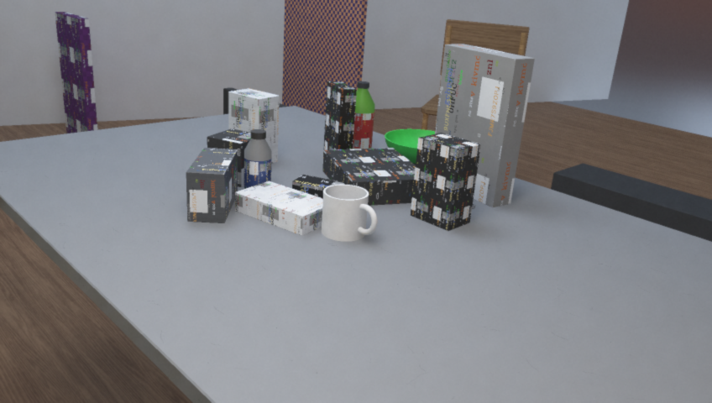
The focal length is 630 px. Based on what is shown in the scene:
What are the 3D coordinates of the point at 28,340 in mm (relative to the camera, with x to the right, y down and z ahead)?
(-954, 405, 1829)

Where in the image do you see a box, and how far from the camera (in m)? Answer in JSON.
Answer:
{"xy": [486, 112], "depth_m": 1.260}

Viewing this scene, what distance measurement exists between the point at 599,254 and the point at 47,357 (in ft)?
4.894

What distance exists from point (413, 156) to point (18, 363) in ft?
4.020

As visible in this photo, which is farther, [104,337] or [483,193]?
[104,337]

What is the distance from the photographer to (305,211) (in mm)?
1100

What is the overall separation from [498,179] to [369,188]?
0.263 meters

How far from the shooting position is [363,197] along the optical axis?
1071mm

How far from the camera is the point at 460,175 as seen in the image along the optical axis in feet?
3.700

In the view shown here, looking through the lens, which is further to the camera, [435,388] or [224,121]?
[224,121]

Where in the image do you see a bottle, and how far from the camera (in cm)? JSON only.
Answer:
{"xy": [257, 159], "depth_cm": 121.5}

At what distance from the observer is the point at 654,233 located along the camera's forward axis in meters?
1.214

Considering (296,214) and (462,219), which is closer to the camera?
(296,214)

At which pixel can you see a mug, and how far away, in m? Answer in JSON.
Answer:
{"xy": [346, 213], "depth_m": 1.064}

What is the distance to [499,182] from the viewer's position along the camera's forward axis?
127.3 cm

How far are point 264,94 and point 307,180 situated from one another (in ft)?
0.909

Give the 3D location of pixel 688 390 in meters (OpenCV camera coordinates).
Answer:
(0.398, 0.226, 0.749)

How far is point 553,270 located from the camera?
1.031m

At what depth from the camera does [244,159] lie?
123.1 cm

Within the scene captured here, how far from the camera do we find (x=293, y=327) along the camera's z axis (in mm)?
819
